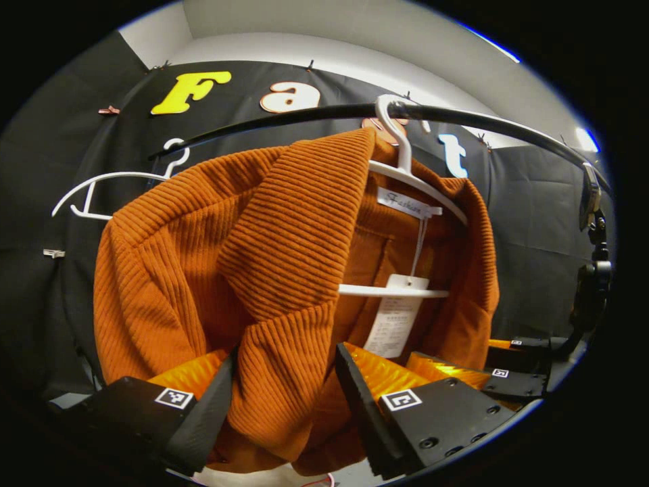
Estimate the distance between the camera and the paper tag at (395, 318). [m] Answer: 0.166 m
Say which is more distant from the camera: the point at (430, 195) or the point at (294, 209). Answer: the point at (430, 195)
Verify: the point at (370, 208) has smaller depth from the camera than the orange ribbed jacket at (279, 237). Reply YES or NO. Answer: NO
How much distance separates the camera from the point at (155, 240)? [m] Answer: 0.087 m
